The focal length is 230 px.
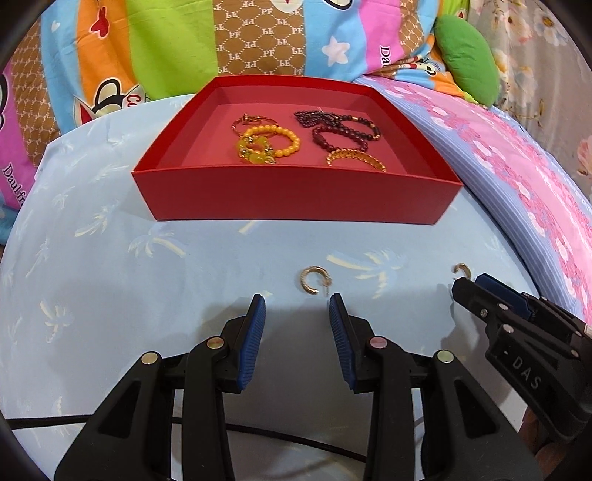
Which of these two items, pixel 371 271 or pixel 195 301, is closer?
pixel 195 301

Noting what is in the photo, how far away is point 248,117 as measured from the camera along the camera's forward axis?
0.258 m

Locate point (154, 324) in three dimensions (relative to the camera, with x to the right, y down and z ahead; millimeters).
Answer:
(-85, 51, 111)

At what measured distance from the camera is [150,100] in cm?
27.8

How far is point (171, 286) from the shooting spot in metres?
0.127

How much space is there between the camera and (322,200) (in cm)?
15.1

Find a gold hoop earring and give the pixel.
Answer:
(314,280)

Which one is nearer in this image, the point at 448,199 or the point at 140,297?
the point at 140,297

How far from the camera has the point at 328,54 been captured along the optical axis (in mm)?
289

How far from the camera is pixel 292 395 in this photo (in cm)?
9.8

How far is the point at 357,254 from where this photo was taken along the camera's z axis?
153mm

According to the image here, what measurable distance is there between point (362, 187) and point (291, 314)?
3.56 inches

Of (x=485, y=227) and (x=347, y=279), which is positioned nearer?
(x=347, y=279)

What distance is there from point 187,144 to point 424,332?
26.7 centimetres

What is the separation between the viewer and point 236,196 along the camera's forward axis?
14.3 centimetres

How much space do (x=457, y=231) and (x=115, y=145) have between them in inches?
17.05

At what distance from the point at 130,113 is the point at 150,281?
12.13 inches

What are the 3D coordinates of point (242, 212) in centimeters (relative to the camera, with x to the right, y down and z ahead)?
(-3.8, -1.9, 15.7)
